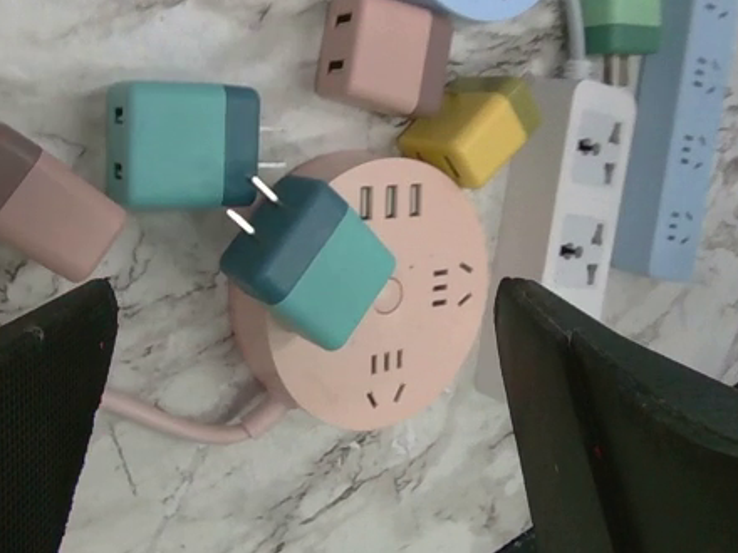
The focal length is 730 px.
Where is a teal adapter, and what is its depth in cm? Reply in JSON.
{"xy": [183, 126], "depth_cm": 23.0}
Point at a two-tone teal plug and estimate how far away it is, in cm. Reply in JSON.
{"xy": [306, 260], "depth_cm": 22.7}
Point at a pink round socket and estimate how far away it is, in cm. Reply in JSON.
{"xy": [366, 386], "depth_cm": 28.2}
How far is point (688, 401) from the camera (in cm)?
8.4
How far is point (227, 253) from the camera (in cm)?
23.3
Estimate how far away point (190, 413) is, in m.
0.273
